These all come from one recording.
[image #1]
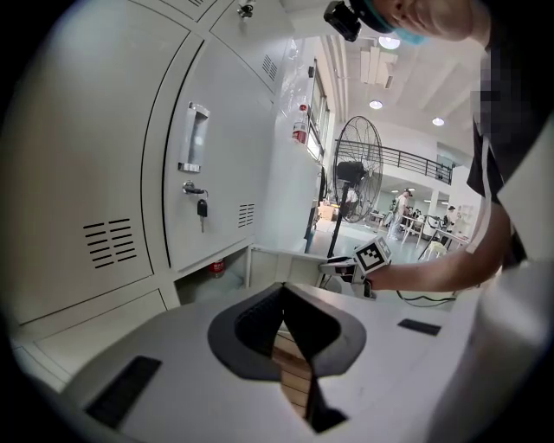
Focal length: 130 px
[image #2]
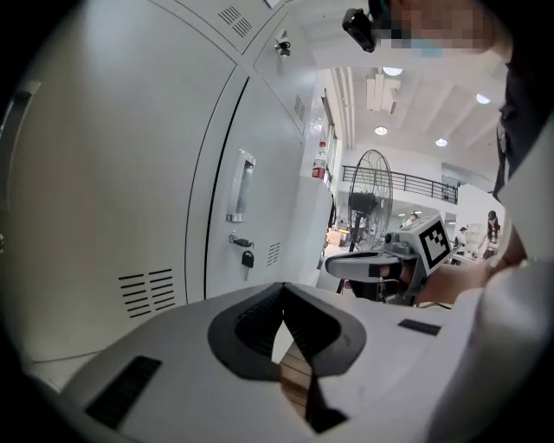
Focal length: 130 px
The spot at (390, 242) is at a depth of 7.1 inches.
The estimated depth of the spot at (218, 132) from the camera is 6.0 inches.
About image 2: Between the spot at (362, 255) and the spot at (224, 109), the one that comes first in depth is the spot at (224, 109).
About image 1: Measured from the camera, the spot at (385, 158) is 156.9 inches away.
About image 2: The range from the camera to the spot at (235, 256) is 8.4 inches.
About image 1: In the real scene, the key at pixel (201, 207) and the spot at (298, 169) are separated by 15.2 inches, point to point.
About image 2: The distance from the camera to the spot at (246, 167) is 7.9 inches.
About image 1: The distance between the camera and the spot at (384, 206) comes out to 167.5 inches.
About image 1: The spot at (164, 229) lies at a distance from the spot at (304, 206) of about 24.8 inches.
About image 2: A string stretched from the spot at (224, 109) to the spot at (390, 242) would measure 13.1 inches.
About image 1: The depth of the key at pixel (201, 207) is 7.2 inches.
